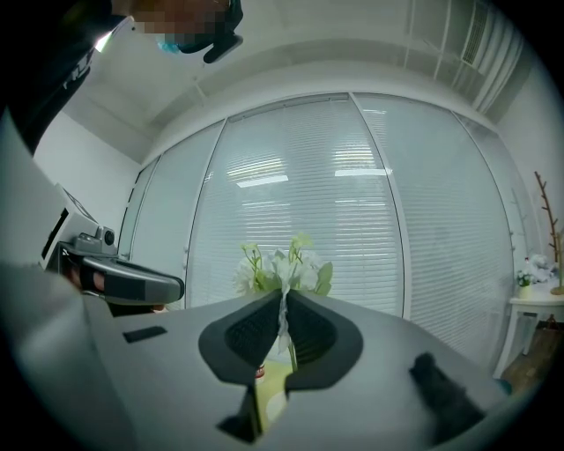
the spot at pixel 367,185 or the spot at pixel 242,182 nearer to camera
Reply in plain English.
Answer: Comparing the spot at pixel 367,185 with the spot at pixel 242,182, the nearer to the camera is the spot at pixel 367,185.
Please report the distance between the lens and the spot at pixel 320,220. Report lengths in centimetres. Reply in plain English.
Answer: The z-distance from the camera to the spot at pixel 320,220 is 56.6 cm.
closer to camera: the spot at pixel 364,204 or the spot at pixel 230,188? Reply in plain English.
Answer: Comparing the spot at pixel 364,204 and the spot at pixel 230,188, the smaller distance from the camera belongs to the spot at pixel 364,204.
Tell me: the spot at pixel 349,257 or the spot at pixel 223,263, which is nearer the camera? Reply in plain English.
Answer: The spot at pixel 349,257 and the spot at pixel 223,263 differ in depth, and the closer of them is the spot at pixel 349,257.
